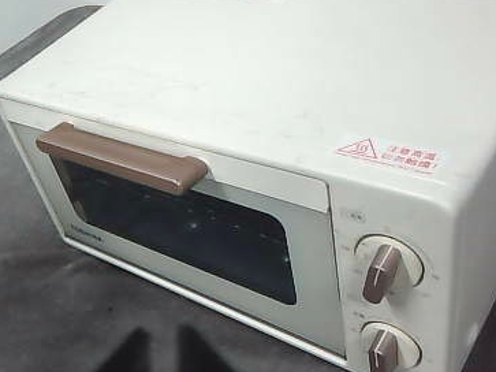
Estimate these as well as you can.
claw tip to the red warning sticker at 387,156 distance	23.4 cm
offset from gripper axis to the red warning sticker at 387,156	right by 11.7 cm; down by 2.3 cm
